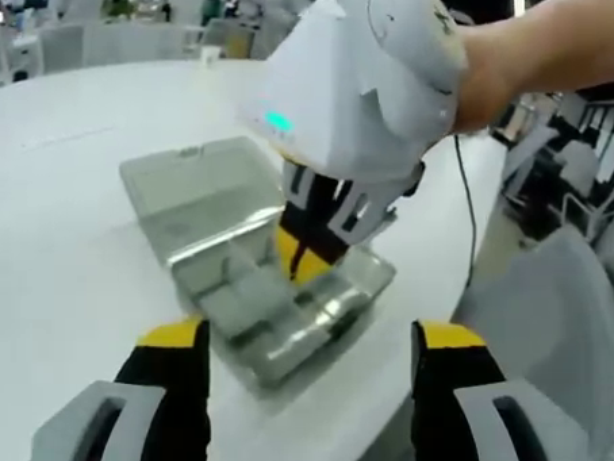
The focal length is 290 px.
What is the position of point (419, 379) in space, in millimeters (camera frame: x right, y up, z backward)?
(39, -52, -84)

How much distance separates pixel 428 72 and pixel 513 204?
312.6 cm

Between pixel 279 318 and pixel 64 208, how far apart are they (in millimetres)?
281

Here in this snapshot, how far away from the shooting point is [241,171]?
1.018 ft

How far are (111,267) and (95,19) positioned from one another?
2.45m

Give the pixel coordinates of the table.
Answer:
(8, 239)

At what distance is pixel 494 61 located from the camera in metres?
0.11

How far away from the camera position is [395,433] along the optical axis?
0.18 meters

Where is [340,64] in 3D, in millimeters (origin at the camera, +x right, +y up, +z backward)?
(10, 49, -74)

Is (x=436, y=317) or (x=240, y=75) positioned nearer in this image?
(x=436, y=317)

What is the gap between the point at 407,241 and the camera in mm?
385

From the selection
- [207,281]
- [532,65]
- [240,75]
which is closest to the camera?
[532,65]

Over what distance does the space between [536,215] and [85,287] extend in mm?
3076

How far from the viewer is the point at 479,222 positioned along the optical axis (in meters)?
0.49

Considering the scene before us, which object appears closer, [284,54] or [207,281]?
[284,54]

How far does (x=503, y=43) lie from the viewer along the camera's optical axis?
10.6cm

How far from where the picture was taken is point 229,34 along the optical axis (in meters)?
2.42

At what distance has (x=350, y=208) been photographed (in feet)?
0.53
